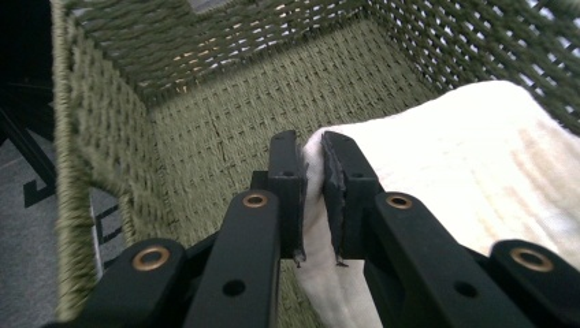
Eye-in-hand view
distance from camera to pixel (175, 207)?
~25.1 cm.
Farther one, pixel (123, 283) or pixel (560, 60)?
Pixel (560, 60).
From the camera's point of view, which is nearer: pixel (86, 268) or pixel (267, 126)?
Pixel (86, 268).
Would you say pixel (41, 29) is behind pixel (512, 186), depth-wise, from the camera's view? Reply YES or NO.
YES.
